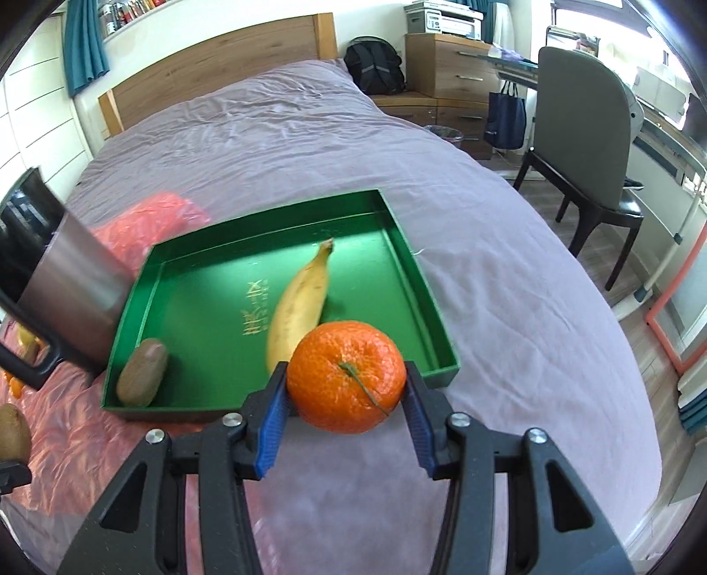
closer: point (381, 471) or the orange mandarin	The orange mandarin.
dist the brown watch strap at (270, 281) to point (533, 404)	Brown watch strap not found.
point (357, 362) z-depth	94 millimetres.
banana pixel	(298, 304)
